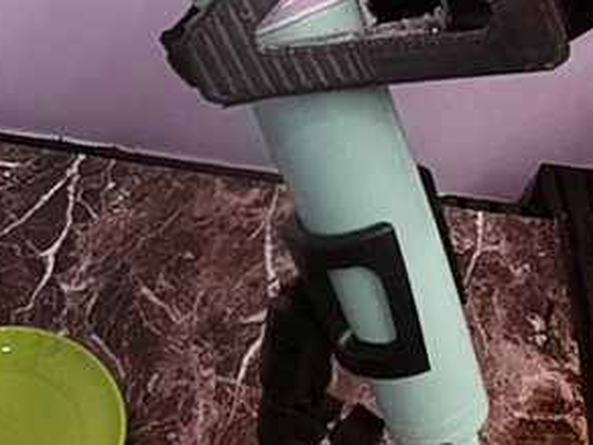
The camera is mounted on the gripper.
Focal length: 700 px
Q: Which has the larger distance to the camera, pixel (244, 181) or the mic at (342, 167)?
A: pixel (244, 181)
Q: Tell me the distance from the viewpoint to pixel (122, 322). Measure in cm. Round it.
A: about 45 cm
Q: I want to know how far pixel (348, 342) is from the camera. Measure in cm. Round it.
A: about 18 cm
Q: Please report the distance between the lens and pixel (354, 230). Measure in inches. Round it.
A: about 6 in
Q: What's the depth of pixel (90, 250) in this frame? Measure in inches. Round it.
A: about 20 in
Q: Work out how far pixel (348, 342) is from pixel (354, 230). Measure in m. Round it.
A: about 0.03 m
